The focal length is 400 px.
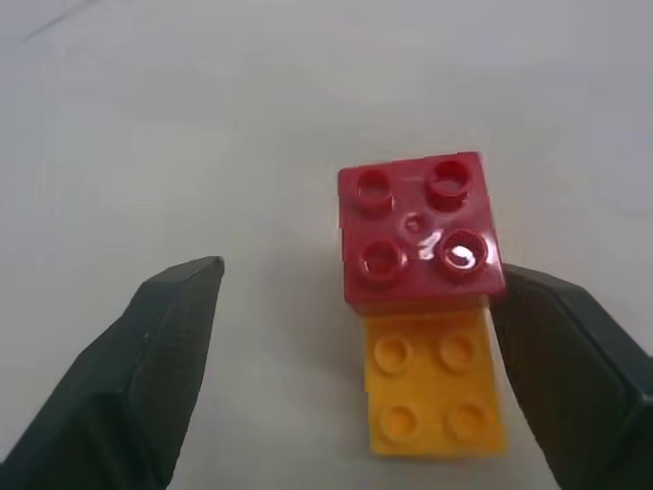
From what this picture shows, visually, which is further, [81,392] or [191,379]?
[191,379]

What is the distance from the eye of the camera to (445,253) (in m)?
0.083

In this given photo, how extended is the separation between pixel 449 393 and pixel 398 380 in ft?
0.039

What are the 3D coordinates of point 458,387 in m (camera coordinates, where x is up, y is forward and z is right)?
(-0.032, 0.092, 0.030)

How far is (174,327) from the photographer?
0.070 meters

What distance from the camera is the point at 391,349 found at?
95 mm

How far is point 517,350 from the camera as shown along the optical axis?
0.277ft

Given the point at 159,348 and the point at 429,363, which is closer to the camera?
the point at 159,348

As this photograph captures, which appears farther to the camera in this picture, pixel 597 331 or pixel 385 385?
pixel 385 385

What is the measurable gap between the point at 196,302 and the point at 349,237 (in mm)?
35

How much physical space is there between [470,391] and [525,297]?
26 mm

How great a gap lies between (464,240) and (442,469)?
0.062 meters

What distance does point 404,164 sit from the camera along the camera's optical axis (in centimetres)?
9.1

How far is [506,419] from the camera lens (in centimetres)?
10.5

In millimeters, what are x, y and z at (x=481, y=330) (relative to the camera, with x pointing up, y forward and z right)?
(-19, 92, 35)

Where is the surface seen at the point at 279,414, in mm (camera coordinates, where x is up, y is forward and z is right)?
(-44, 104, -12)

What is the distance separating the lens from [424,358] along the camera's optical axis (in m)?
0.093

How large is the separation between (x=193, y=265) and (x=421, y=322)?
0.054 meters

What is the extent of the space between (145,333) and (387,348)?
0.054 metres

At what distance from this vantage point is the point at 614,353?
6.1 cm

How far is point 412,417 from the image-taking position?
0.093 m
